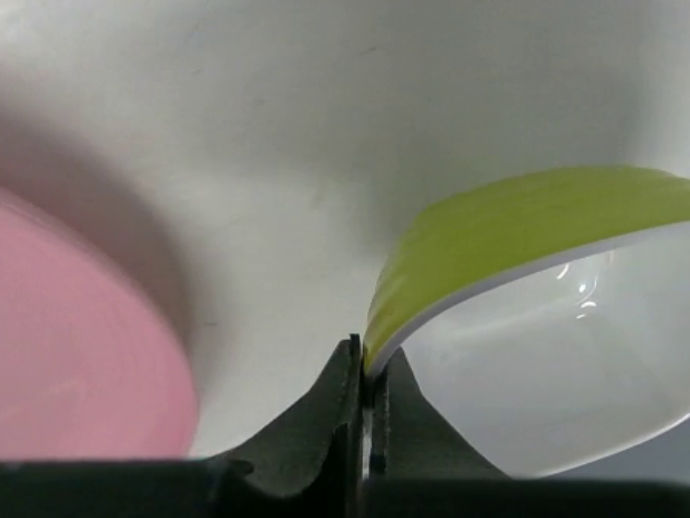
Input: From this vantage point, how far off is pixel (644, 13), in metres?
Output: 0.169 m.
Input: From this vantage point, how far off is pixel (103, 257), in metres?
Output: 0.162 m.
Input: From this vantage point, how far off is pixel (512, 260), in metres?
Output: 0.109 m.
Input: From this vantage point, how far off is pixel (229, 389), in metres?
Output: 0.233 m.
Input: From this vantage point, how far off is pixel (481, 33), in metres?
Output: 0.160 m.
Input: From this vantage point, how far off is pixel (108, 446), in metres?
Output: 0.214 m.
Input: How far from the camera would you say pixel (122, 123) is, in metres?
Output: Close to 0.152 m.
